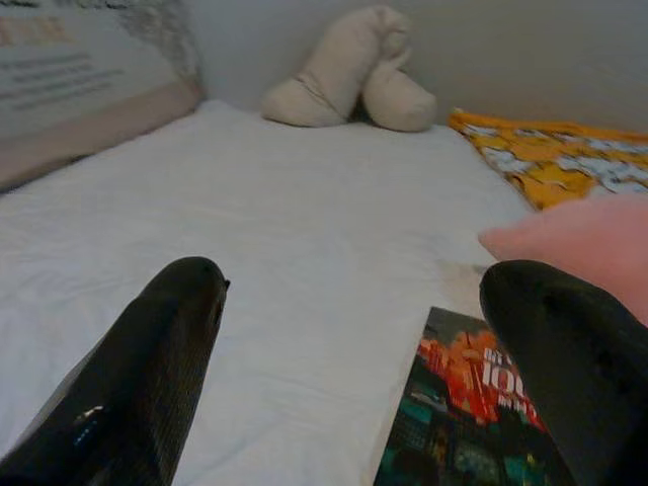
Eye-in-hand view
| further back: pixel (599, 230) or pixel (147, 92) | Pixel (147, 92). |
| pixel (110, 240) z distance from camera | 49.7 cm. |
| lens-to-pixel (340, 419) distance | 29.5 cm. |
